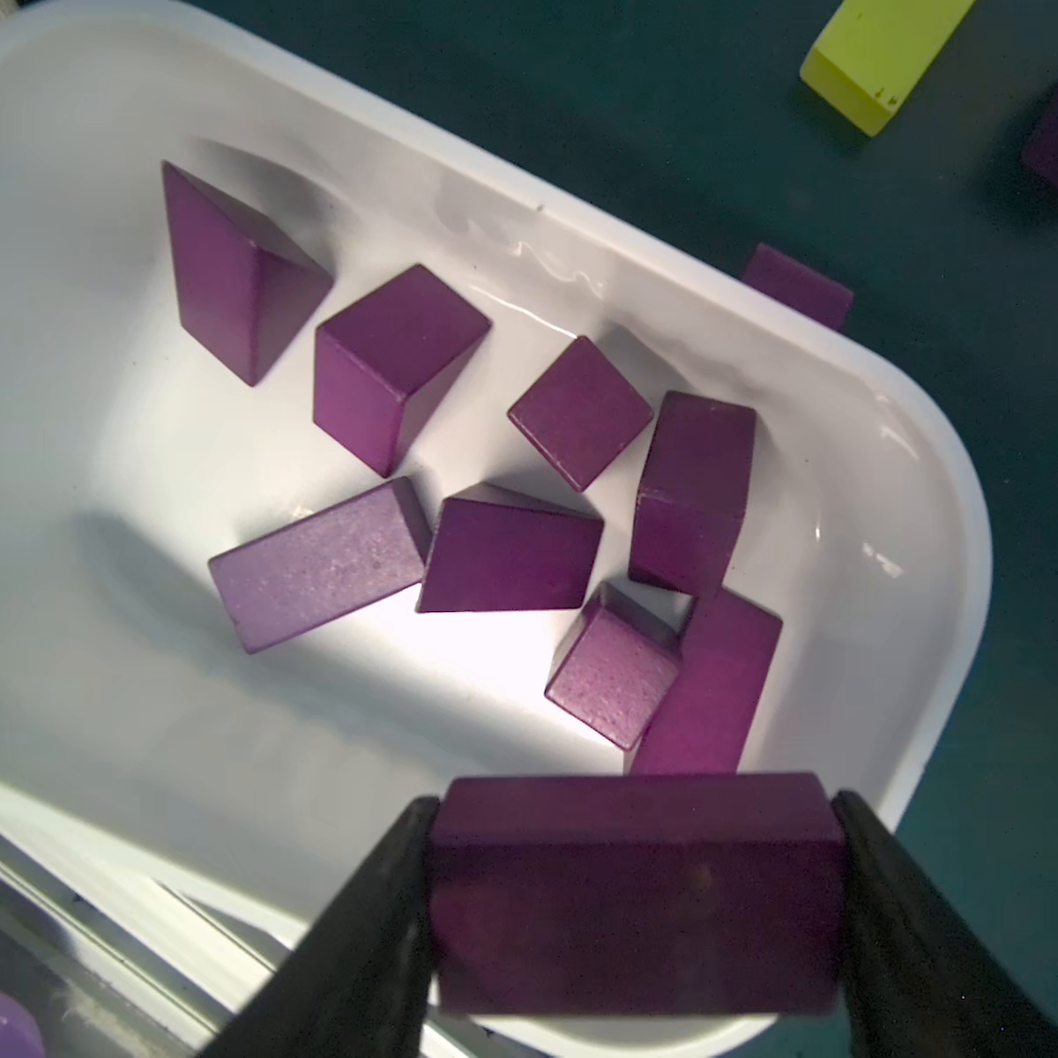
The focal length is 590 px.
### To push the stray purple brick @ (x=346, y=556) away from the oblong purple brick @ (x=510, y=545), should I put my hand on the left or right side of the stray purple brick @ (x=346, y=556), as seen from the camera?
right

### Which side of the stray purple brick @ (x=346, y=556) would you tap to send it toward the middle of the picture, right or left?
left

